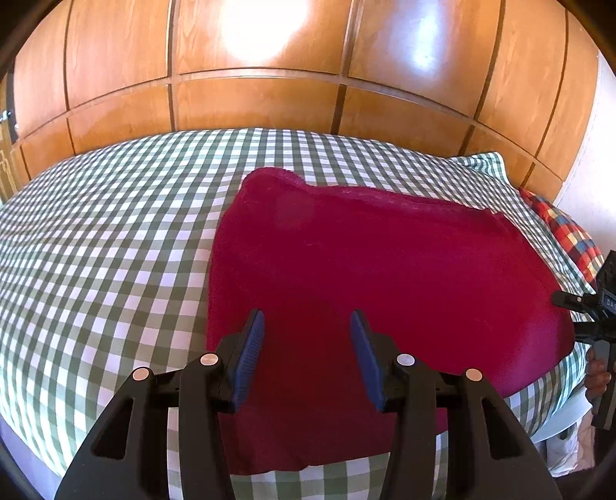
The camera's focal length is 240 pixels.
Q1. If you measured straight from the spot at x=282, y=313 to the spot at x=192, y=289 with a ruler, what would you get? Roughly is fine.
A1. About 9 cm

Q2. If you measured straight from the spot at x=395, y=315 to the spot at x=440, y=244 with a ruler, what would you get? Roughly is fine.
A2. About 10 cm

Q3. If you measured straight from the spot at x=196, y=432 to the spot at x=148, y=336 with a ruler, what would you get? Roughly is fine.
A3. About 14 cm

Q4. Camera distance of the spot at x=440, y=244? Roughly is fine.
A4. About 20 cm

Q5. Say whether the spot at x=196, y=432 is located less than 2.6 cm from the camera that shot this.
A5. Nope

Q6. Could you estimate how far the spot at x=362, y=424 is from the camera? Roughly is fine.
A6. About 10 cm

